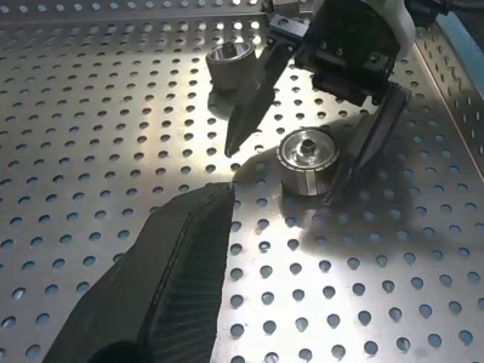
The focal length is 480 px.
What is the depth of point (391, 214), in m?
0.261
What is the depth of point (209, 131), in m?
0.309
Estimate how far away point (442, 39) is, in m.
0.348
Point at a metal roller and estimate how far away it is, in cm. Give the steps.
Position in the image: (307, 153)
Endpoints: (298, 193), (314, 129)
Size in pixels = sqrt((314 - 298)**2 + (193 - 129)**2) = 66 px
True size ~ 3.8 cm
Depth = focal length * true size / size in pixels = 480 * 3.8 / 66 = 27.6 cm
